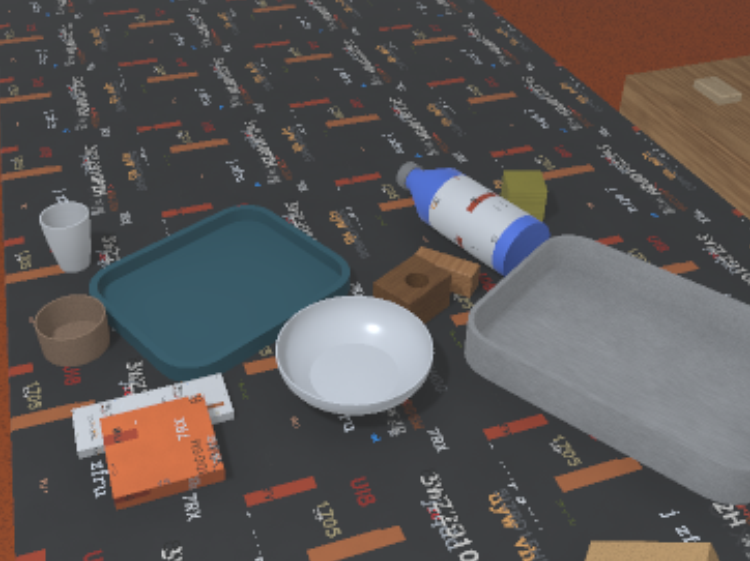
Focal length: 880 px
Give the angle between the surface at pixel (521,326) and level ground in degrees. 0
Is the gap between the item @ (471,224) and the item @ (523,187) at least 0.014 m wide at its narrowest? yes
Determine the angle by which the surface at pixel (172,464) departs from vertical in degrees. 82
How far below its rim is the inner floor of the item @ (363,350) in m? 0.033
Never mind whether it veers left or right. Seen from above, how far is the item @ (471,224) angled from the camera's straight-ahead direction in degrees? 40
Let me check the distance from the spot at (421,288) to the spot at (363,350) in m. 0.079
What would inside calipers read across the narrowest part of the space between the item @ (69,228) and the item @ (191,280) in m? 0.031
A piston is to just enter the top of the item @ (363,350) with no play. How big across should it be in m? 0.132
